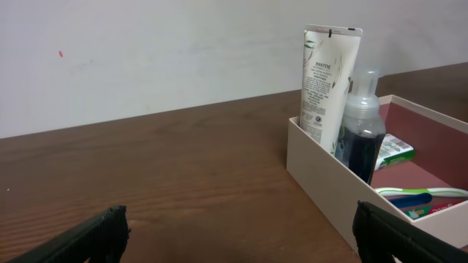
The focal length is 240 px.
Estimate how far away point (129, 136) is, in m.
0.51
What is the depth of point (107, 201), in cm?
34.6
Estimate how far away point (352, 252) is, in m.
0.09
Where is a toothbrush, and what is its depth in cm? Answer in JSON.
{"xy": [447, 192], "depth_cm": 30.0}
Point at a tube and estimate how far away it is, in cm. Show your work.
Pixel: (332, 42)
Edges: (309, 134), (334, 27)
Size in pixels = sqrt((334 - 309)^2 + (134 - 27)^2) = 110 px
Real size ≈ 12.7 cm
Depth = focal length * real size / size in pixels = 240 * 12.7 / 110 = 27.7 cm
